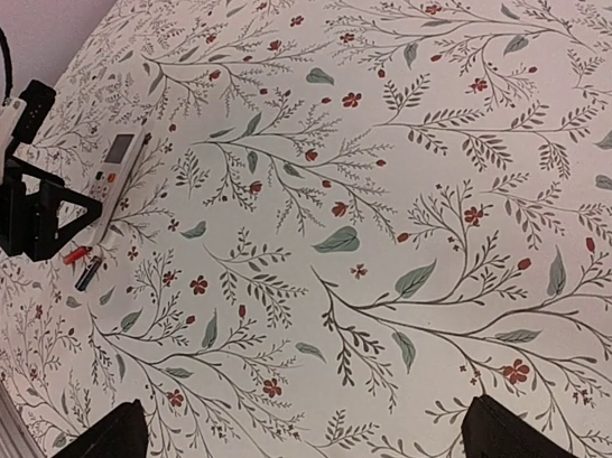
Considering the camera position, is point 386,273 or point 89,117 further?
point 89,117

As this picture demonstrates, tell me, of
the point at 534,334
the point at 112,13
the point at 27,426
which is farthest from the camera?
the point at 112,13

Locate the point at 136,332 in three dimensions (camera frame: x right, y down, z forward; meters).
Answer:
(-0.152, 0.093, 0.313)

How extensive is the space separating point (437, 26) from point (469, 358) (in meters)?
0.284

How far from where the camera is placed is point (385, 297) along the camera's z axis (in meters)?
0.247

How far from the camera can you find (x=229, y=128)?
352 millimetres

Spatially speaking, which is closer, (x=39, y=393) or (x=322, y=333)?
(x=322, y=333)

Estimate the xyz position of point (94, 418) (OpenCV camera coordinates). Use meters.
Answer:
(-0.203, 0.183, 0.299)

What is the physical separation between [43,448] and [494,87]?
1.897 ft

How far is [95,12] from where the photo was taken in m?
0.639

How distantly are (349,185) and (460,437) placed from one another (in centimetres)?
19.2

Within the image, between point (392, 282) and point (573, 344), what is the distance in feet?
0.420

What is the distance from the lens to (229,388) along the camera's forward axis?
0.866 feet

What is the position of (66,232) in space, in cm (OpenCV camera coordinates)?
(-21.4, 0.3, 29.8)

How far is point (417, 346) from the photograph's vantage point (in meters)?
0.228

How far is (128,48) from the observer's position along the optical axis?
508 millimetres

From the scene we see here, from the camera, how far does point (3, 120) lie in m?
0.239

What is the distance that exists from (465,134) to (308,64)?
6.56 inches

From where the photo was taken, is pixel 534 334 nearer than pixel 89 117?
Yes

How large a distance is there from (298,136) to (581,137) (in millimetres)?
229

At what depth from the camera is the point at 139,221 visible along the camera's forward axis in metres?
0.357

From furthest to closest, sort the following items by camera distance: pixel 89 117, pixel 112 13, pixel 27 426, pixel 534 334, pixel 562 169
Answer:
pixel 112 13
pixel 89 117
pixel 27 426
pixel 562 169
pixel 534 334

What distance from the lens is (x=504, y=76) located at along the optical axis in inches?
10.46
